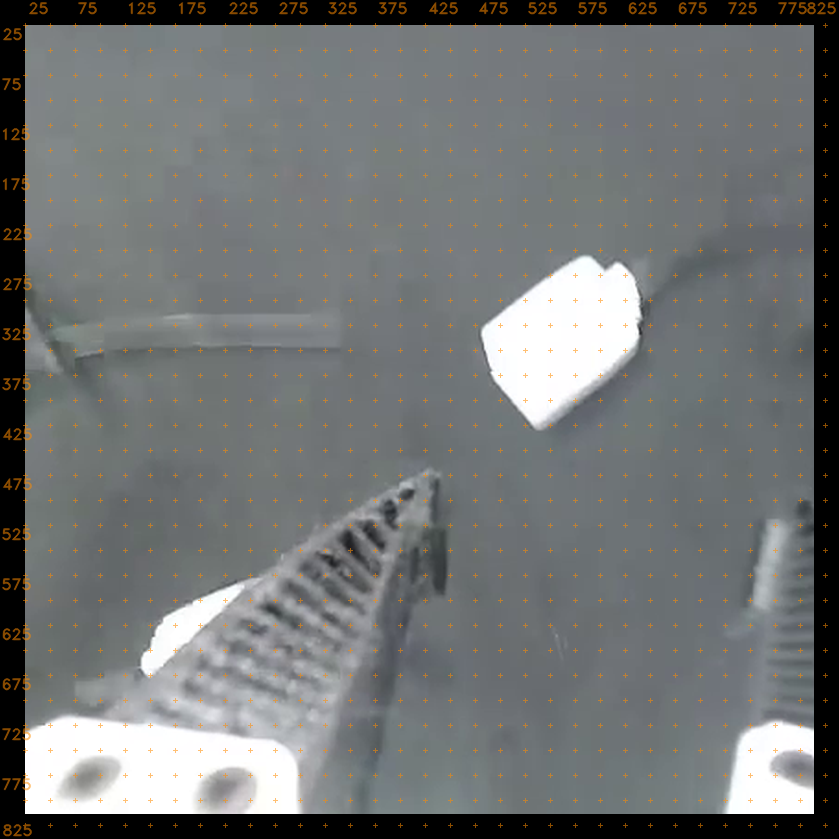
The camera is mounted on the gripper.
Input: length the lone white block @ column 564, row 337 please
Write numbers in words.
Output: Sixty-one millimetres.
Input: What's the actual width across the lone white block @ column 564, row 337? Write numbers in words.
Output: Forty-two millimetres.
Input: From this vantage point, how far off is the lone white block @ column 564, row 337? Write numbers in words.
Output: Two hundred ninety millimetres.
